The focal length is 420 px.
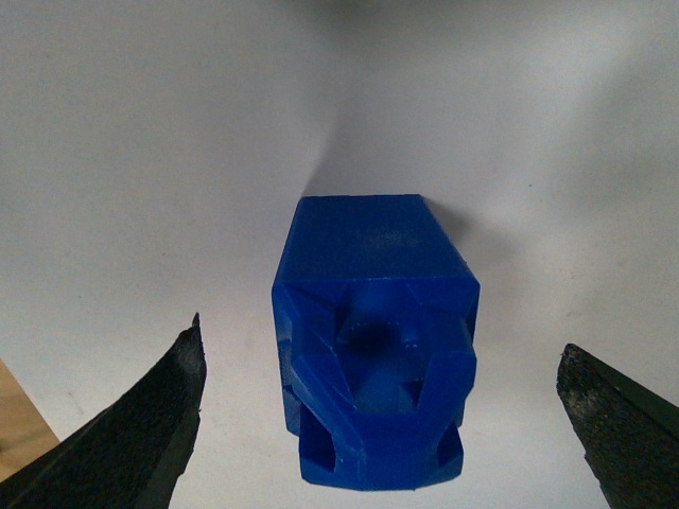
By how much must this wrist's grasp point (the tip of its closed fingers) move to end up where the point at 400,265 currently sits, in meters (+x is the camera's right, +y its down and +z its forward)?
(0.005, -0.021, -0.009)

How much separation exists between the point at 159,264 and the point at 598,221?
0.16m

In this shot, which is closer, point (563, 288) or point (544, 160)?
point (544, 160)

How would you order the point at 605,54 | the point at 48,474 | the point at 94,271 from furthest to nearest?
the point at 94,271, the point at 605,54, the point at 48,474

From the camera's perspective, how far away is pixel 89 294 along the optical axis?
16.4cm

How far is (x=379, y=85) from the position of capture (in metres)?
0.13

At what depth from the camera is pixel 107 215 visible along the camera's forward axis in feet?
0.49

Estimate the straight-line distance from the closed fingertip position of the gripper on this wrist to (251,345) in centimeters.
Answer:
8.6

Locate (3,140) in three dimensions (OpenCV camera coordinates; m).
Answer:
(-0.111, -0.040, 0.139)

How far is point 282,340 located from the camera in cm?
8.9

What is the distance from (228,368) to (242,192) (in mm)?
78

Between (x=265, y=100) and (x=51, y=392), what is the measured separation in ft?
0.53

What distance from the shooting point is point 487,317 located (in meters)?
0.17

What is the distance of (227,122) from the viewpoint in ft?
0.44

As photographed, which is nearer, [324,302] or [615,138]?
[324,302]

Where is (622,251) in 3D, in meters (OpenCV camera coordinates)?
(0.105, -0.003, 0.156)

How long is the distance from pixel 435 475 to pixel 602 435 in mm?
36

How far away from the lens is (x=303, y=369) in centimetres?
7.5

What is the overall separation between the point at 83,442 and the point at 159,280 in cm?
10.1

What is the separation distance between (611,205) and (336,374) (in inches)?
5.03

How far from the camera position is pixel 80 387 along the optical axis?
0.604ft

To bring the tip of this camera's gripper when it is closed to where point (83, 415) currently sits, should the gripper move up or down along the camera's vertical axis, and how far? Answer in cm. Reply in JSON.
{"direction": "down", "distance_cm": 4.9}

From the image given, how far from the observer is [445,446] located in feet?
0.28

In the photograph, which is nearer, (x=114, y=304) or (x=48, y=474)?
(x=48, y=474)

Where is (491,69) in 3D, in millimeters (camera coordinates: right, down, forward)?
(46, -58, 128)

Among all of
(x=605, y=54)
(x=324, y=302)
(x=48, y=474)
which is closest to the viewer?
(x=48, y=474)

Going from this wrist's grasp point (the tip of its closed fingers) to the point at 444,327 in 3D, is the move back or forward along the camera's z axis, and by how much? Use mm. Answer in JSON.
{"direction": "back", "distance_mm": 19}
